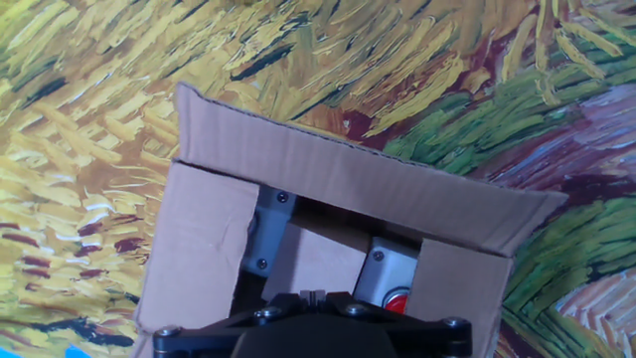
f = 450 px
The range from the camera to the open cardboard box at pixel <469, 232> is 0.250 m.
